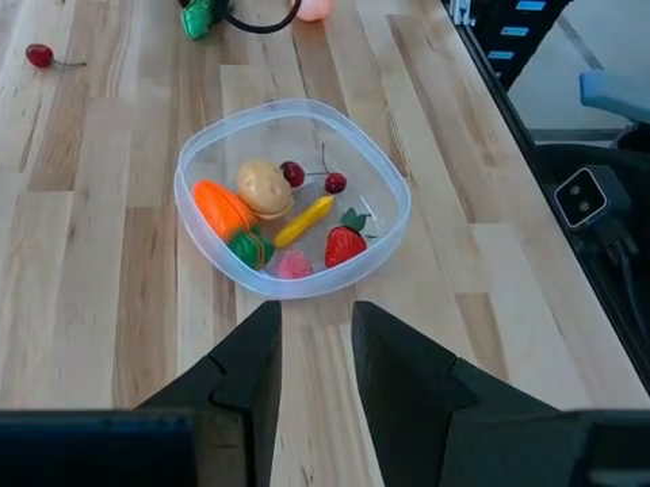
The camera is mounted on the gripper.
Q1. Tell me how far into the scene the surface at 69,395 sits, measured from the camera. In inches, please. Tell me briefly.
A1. 10.9 inches.

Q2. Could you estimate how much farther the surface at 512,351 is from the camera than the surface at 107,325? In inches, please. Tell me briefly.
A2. About 2.4 inches.

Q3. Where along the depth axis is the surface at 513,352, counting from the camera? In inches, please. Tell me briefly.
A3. That's 14.4 inches.

